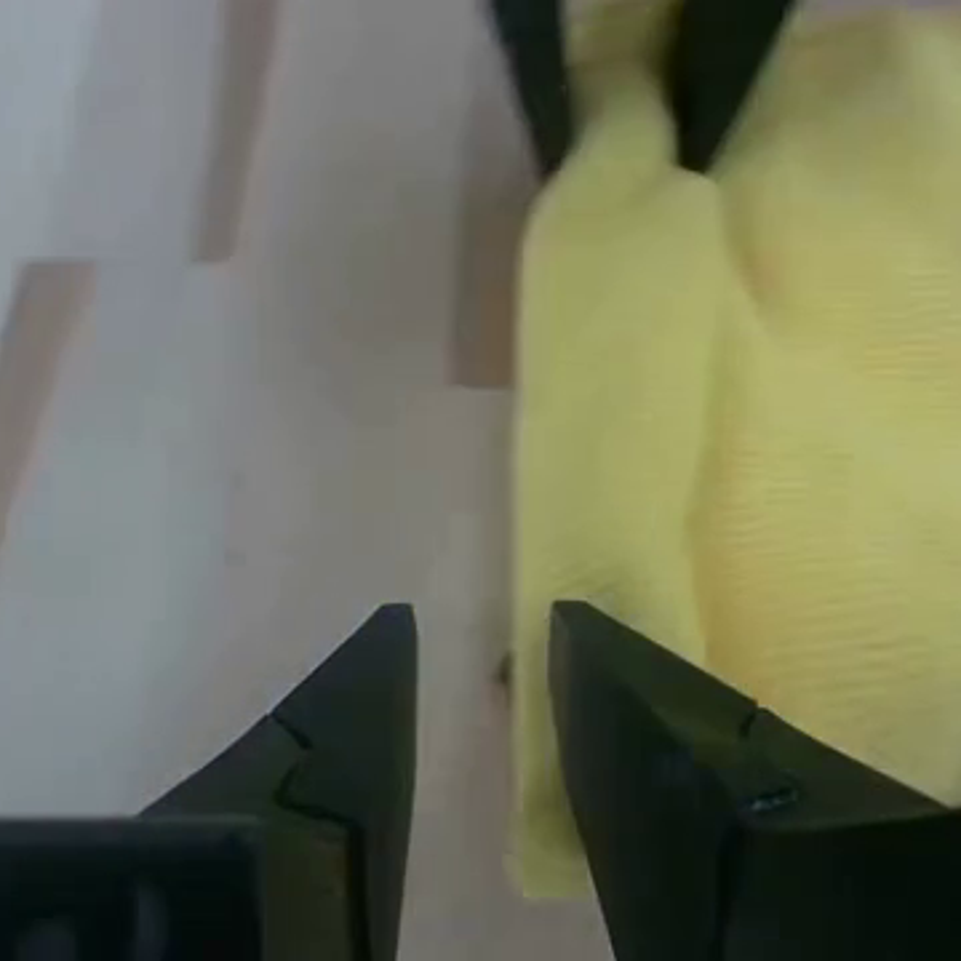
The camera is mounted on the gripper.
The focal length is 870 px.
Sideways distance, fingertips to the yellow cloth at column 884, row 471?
6.7 cm right

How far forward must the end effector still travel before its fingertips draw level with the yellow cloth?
3.1 cm

